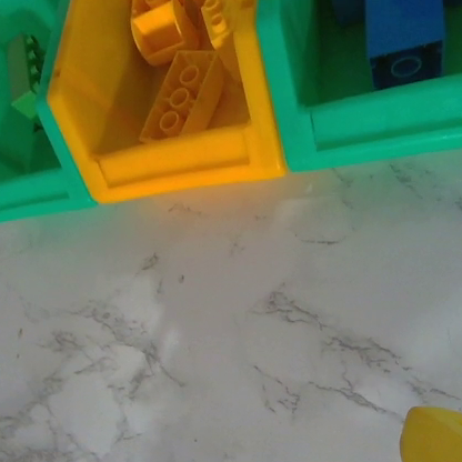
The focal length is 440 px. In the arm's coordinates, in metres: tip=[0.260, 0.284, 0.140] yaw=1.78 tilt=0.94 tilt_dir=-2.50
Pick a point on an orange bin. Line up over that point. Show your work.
Orange bin: pixel (176, 169)
Going straight down, the gripper lands at: (331, 434)
Gap right in the picture ≈ -0.055 m
Gap up in the picture ≈ 0.131 m
Picture right, in the arm's axes = (cos(yaw), sin(yaw)) = (cos(1.78), sin(1.78)) = (-0.208, 0.978)
Picture up, in the arm's axes = (-sin(yaw), cos(yaw)) = (-0.978, -0.208)
Move = gap right · picture right + gap up · picture up = -0.055 · (-0.208, 0.978) + 0.131 · (-0.978, -0.208) = (-0.117, -0.081) m
Goal = tip + move = (0.260, 0.284) + (-0.117, -0.081) = (0.143, 0.203) m
Length of the move = √((-0.117)² + (-0.081)²) = 0.142 m
Lined up before the move (within 0.02 m)? 0.142 ≥ 0.02, so no
